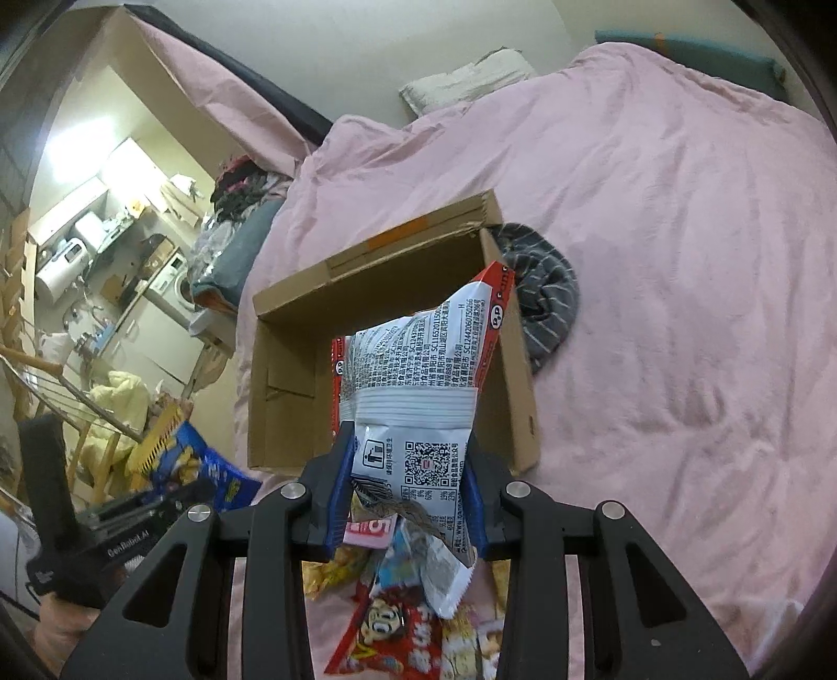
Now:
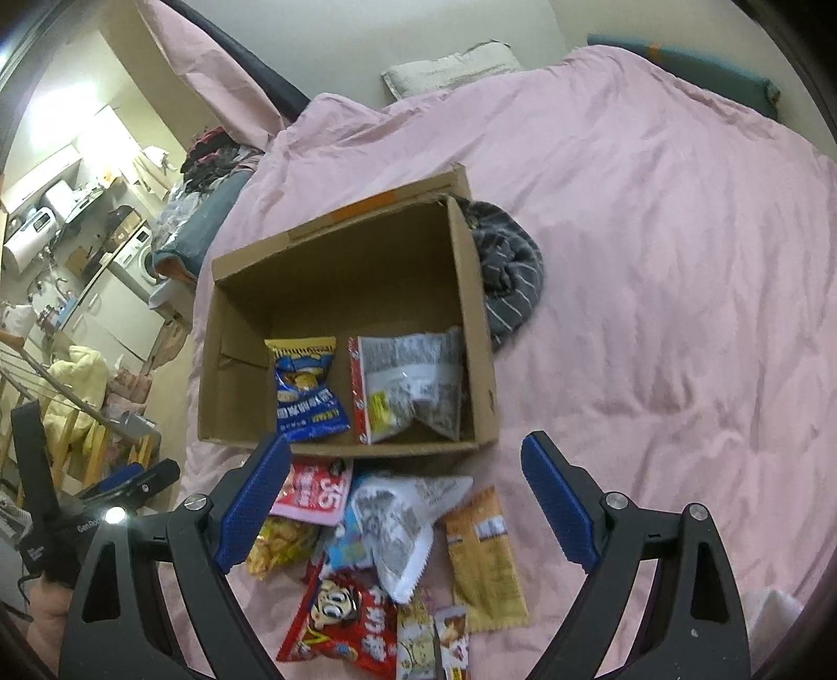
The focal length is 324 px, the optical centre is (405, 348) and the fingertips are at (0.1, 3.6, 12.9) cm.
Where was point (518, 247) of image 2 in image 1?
[551, 268]
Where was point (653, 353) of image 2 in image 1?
[686, 366]
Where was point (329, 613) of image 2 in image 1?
[379, 629]
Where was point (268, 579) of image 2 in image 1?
[318, 599]
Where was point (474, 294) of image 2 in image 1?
[510, 321]
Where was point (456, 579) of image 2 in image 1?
[499, 595]
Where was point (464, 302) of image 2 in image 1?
[501, 330]
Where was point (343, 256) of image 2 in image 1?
[382, 289]
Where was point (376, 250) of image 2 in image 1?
[414, 282]
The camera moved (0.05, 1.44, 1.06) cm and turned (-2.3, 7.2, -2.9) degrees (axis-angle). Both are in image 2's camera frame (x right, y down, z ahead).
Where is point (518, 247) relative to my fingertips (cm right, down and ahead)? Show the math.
In image 1: (551, 268)
Lens distortion: too large to triangulate
Estimated depth ≈ 31.1 cm
Right of the camera ≈ 11.7 cm
Down from the camera ≈ -10.5 cm
From the fingertips = (right, down, depth) − fingertips = (11.7, -10.5, 31.1) − (0.1, 3.6, 12.9) = (11.6, -14.1, 18.2) cm
Between the fingers? no
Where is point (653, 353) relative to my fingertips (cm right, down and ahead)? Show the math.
In image 1: (686, 366)
Lens distortion: too large to triangulate
Estimated depth ≈ 22.3 cm
Right of the camera ≈ 21.7 cm
Down from the camera ≈ 0.4 cm
From the fingertips = (right, down, depth) − fingertips = (21.7, 0.4, 22.3) − (0.1, 3.6, 12.9) = (21.6, -3.2, 9.4) cm
Between the fingers? no
